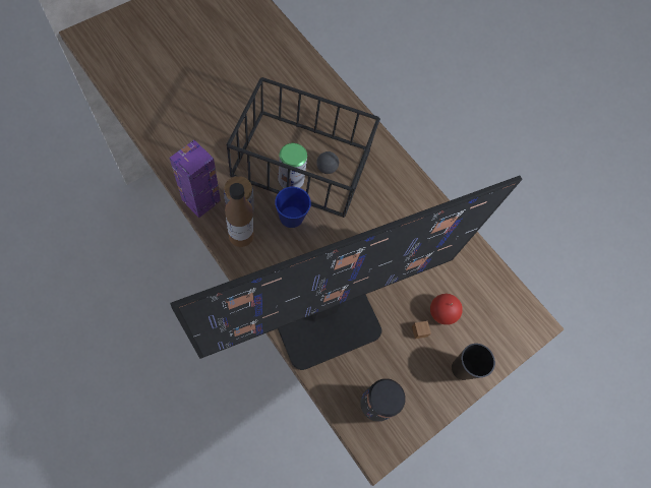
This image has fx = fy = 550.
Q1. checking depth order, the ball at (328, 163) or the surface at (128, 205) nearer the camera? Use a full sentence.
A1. Of the surface at (128, 205) and the ball at (328, 163), the one nearer the lens is the ball at (328, 163).

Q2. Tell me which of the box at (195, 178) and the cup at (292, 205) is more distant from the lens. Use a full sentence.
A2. In this photo, of the box at (195, 178) and the cup at (292, 205), the more distant one is the cup.

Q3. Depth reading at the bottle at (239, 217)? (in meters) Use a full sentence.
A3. The bottle at (239, 217) sits 1.16 meters from the camera.

